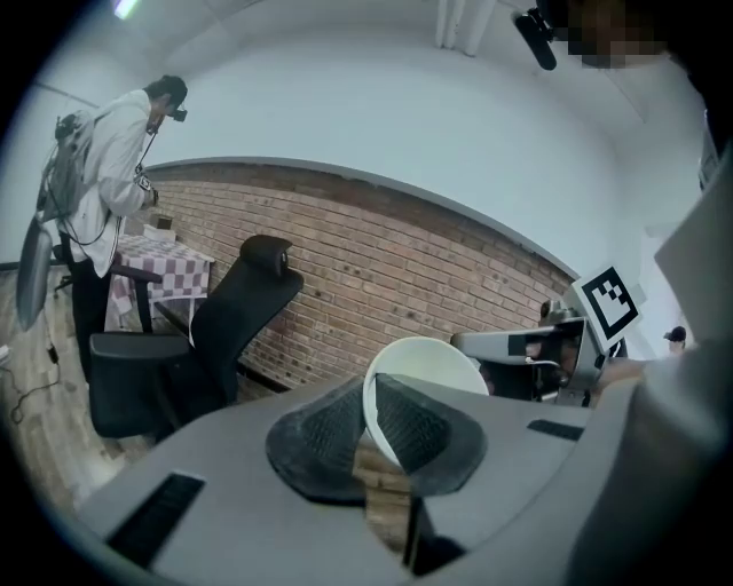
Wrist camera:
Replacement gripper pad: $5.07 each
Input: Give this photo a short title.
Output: Gripper at Work in a Brick-Walled Room
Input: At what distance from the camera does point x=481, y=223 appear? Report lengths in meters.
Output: 0.804
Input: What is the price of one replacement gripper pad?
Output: One replacement gripper pad costs $5.07.
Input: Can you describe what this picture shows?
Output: A wide-angle gripper view shows dark jaws around a pale round container, with a black office chair, a brick and white wall, and a standing person in a light jacket in the background.
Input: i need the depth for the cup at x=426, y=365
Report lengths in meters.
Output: 0.121
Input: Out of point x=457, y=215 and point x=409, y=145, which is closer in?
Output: point x=409, y=145
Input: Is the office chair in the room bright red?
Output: No, the chair is black.
